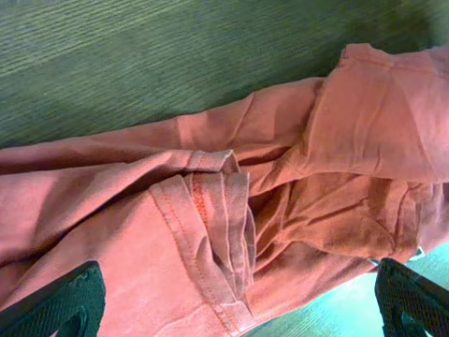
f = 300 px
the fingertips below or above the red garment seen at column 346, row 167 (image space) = Below
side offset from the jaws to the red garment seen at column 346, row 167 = Right: 81 mm
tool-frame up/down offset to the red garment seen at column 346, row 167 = Down: 30 mm
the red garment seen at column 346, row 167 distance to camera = 235 mm
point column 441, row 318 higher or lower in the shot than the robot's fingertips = Lower
